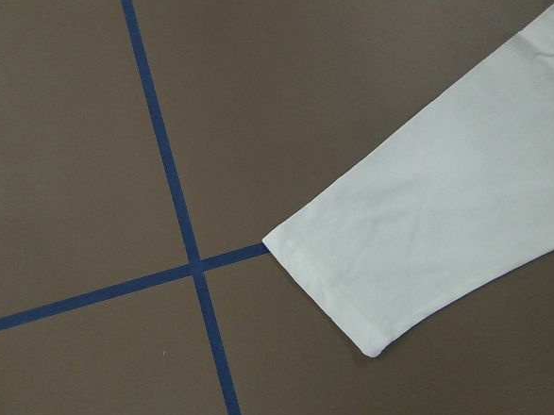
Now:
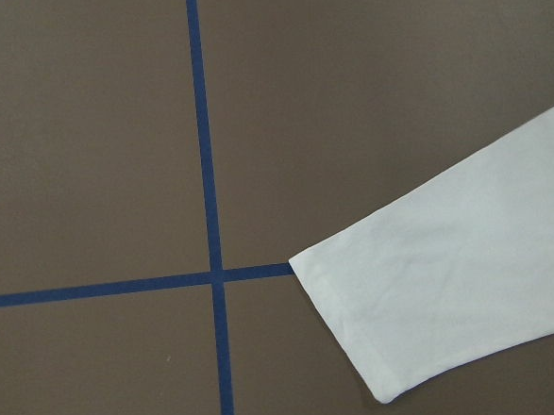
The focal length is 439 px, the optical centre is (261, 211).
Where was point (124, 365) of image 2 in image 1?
[121, 366]
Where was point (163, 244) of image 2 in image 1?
[139, 245]
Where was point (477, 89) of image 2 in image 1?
[416, 46]
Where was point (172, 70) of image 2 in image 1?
[119, 74]
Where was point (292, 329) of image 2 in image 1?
[276, 304]
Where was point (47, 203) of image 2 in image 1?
[19, 224]
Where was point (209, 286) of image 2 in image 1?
[191, 277]
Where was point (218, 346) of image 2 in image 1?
[208, 333]
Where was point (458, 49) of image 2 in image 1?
[392, 10]
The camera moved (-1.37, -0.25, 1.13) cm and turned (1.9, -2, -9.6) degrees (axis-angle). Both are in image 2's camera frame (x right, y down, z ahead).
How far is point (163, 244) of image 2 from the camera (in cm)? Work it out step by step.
Match in image 1: (139, 245)
Lens distortion: small
With the camera's turn undone = (139, 245) rotated by (-1.9, 2, 9.6) degrees = (150, 240)
Shift in x = 150 - 163 = -13 px
Pixels from centre = 150 - 261 = -111 px
Depth = (focal length * move right - pixels from centre * move ahead) / shift = (439 * (-1.37) - (-111) * 1.13) / (-13) = (-601.43 - (-125.43)) / (-13) = -476 / (-13) = 36.6 cm
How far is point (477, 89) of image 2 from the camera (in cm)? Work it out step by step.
Match in image 1: (416, 46)
Lens distortion: small
With the camera's turn undone = (416, 46) rotated by (-1.9, 2, 9.6) degrees = (456, 90)
Shift in x = 456 - 477 = -21 px
Pixels from centre = 456 - 261 = 195 px
Depth = (focal length * move right - pixels from centre * move ahead) / shift = (439 * (-1.37) - 195 * 1.13) / (-21) = (-601.43 - 220.35) / (-21) = -821.78 / (-21) = 39.1 cm
